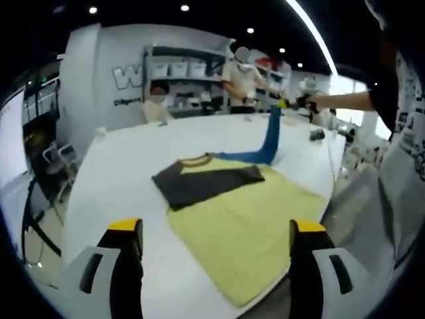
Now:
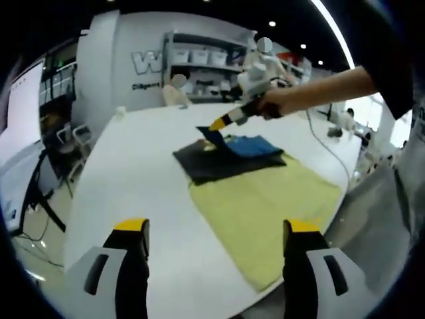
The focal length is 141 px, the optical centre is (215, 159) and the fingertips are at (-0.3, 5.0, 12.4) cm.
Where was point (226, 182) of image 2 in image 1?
[204, 204]
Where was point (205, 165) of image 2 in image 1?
[183, 188]
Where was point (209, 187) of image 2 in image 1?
[187, 211]
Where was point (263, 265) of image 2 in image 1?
[243, 283]
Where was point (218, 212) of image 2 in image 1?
[197, 236]
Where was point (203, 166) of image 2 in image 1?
[181, 189]
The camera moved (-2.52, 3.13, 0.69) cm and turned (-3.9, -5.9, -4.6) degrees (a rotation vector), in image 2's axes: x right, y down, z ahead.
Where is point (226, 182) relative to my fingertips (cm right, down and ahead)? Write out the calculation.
Same point in image 1: (204, 204)
Lens distortion: too large to triangulate
Estimated depth ≈ 31.6 cm
Right of the camera ≈ 2.3 cm
Down from the camera ≈ 5.1 cm
From the fingertips = (right, down, depth) − fingertips = (2.3, 5.1, 31.6) − (-0.3, 5.0, 12.4) = (2.6, 0.1, 19.2) cm
Would closing now pinch that exact spot? no
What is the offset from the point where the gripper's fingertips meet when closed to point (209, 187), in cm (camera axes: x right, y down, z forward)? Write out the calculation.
Same point in image 1: (187, 211)
Lens distortion: too large to triangulate
Estimated depth ≈ 29.8 cm
Right of the camera = (x − centre x) × depth ÷ focal length = (209 − 215) × 29.8 ÷ 141 = -1.3 cm
Down from the camera = (y − centre y) × depth ÷ focal length = (187 − 159) × 29.8 ÷ 141 = 5.9 cm
From the fingertips = (right, down, depth) − fingertips = (-1.3, 5.9, 29.8) − (-0.3, 5.0, 12.4) = (-1.0, 0.9, 17.4) cm
Would closing now pinch that exact spot? no
